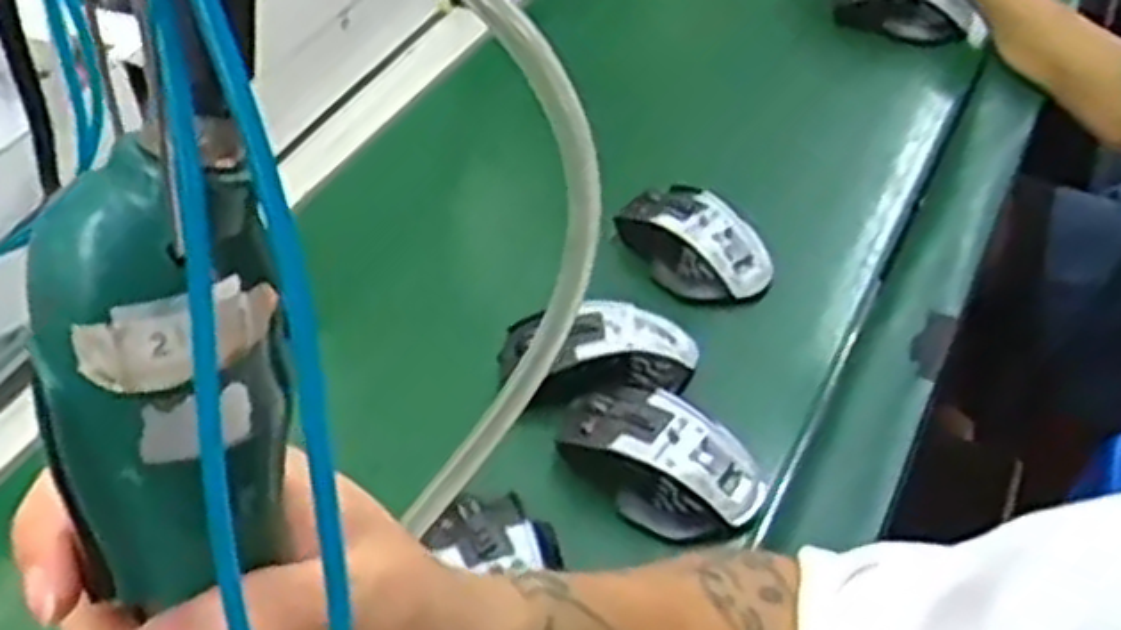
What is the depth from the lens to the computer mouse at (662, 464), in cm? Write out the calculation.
Opposite edges: (572, 401), (750, 522)
True span across the line of sight ≈ 11.9 cm
Span in the image = √((750 - 572)² + (522 - 401)²) = 215 px
Focal length ≈ 1170 px
Depth = focal length · true span / span in the image = 1170 · 11.9 / 215 = 64.8 cm
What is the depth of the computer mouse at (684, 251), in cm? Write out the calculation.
Opposite edges: (622, 243), (764, 243)
True span across the line of sight ≈ 9.7 cm
Span in the image = 764 - 622 = 142 px
Depth = focal length · true span / span in the image = 1170 · 9.7 / 142 = 79.9 cm
